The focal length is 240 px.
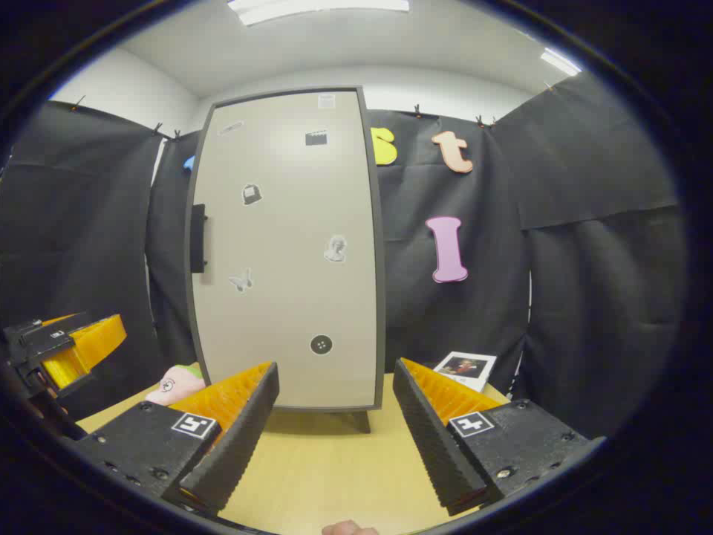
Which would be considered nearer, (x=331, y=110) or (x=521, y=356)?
(x=331, y=110)

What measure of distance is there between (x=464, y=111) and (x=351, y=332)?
1.528 meters

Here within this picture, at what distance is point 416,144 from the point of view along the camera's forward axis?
100.6cm

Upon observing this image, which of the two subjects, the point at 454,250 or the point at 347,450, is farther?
the point at 454,250

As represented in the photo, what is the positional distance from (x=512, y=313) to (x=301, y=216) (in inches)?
39.60

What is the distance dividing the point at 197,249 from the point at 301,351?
0.955 ft

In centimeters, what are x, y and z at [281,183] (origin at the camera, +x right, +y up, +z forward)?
(-13.8, 18.1, 40.4)

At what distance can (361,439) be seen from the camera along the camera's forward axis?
1.330ft

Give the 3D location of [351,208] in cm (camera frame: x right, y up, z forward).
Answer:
(-0.7, 11.9, 41.0)

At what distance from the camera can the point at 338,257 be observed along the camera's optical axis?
0.409 metres

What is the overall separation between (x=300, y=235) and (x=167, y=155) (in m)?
1.201

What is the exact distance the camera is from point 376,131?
39.57 inches

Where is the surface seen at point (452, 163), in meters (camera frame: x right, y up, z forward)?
(0.480, 0.568, 0.988)

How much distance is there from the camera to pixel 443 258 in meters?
0.992

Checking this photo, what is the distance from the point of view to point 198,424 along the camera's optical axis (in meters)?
0.053

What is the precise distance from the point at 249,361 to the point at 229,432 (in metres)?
0.394

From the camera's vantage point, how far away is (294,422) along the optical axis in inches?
18.55

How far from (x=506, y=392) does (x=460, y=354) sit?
0.521 m

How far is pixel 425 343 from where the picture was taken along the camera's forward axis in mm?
1015

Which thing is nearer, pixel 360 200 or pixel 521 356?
pixel 360 200

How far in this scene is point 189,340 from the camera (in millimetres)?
860
